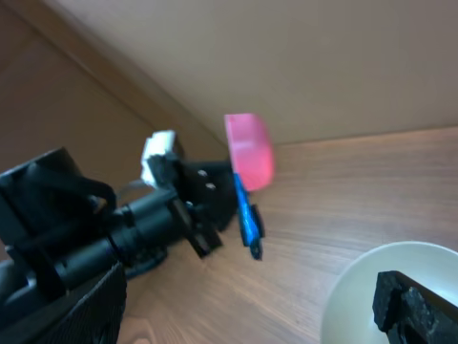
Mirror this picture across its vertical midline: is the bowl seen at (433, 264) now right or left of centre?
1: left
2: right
1: left
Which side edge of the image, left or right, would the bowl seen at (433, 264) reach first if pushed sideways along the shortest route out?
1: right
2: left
1: right
